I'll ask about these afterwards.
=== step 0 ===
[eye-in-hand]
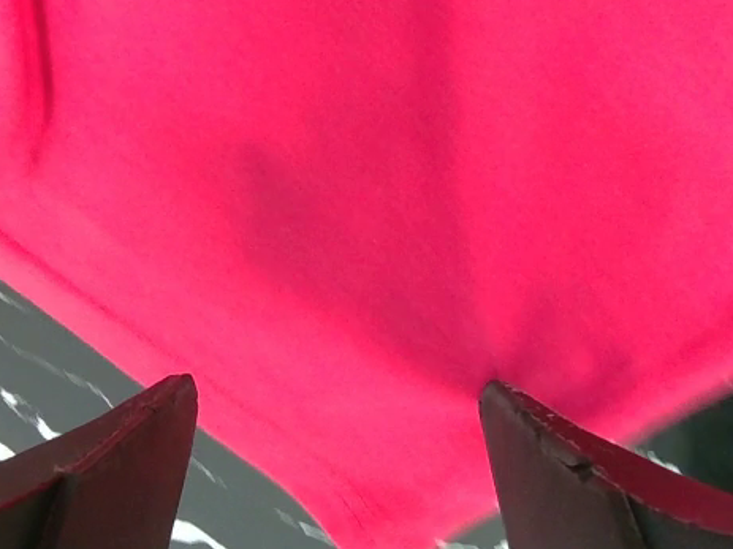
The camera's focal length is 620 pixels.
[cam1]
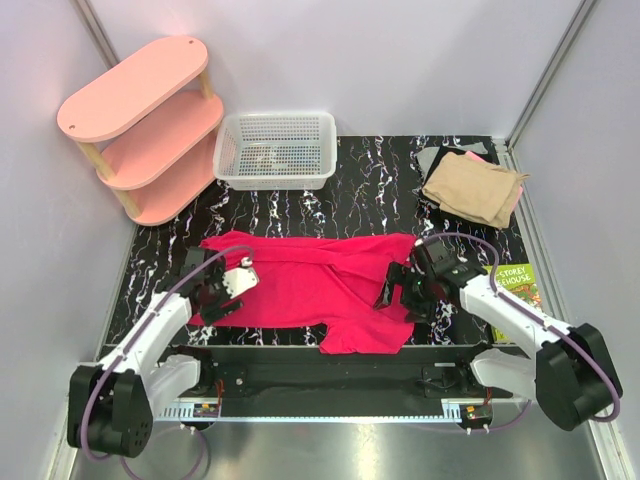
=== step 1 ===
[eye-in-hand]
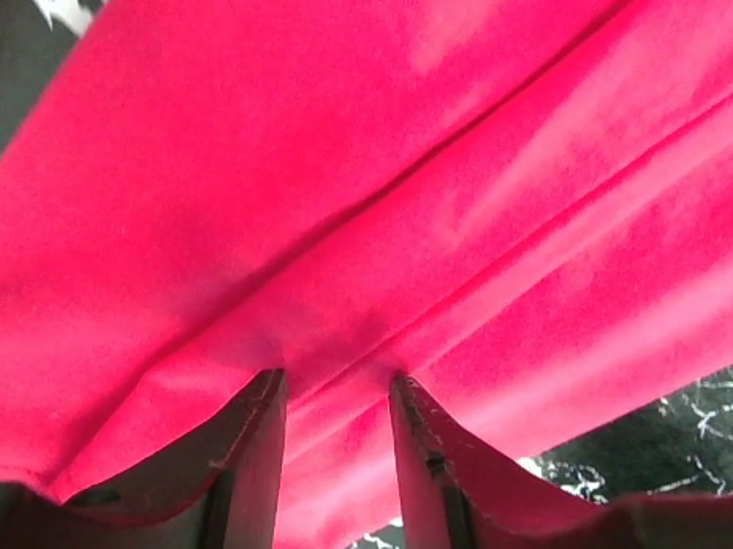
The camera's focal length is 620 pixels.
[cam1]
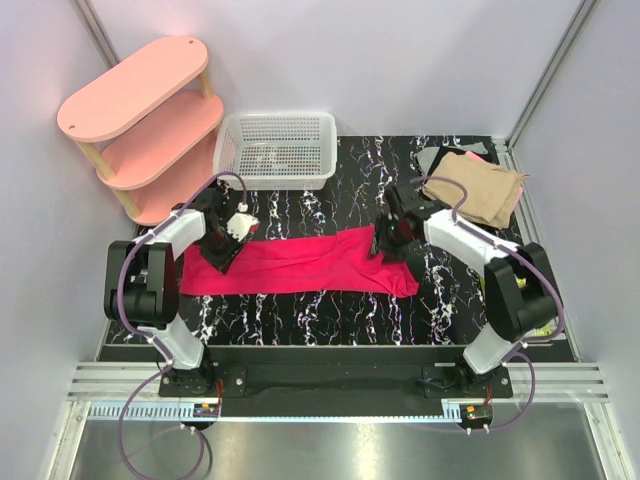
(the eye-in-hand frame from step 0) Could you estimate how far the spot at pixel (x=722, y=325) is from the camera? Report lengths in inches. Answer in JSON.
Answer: {"estimate_in": 5.0}
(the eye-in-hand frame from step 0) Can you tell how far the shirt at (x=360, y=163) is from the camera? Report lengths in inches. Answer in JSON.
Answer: {"estimate_in": 5.3}
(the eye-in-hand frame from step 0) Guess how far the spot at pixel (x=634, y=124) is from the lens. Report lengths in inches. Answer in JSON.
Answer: {"estimate_in": 4.5}
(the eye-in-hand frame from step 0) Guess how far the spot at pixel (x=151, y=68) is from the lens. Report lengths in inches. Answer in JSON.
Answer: {"estimate_in": 5.4}
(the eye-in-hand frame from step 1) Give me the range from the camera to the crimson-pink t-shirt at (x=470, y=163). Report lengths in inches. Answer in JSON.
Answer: {"estimate_in": 4.8}
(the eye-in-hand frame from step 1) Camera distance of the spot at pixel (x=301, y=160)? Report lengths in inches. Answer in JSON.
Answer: {"estimate_in": 4.9}
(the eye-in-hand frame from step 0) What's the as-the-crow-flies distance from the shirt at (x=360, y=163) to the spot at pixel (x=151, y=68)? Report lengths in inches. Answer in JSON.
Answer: {"estimate_in": 2.0}
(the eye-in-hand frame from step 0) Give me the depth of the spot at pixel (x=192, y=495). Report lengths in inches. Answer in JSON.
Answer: {"estimate_in": 9.1}
